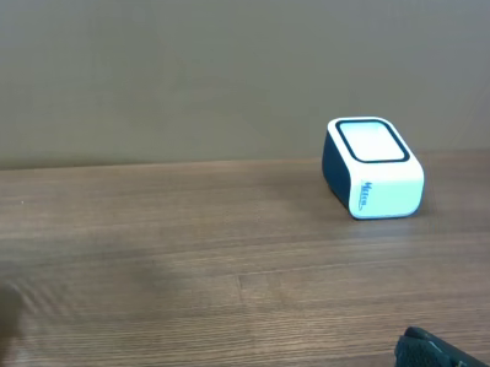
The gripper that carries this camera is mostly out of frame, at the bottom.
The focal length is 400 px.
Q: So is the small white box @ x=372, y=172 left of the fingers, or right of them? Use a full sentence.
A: To line up with the small white box @ x=372, y=172, the gripper must shift right.
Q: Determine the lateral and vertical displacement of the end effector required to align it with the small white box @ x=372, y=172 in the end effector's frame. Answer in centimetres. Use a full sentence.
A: The sideways and vertical offset from the gripper's axis to the small white box @ x=372, y=172 is 20.1 centimetres to the right and 8.7 centimetres down.
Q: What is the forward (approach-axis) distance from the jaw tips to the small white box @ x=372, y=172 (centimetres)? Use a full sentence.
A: The gripper's remaining advance to be level with the small white box @ x=372, y=172 is 35.3 centimetres.
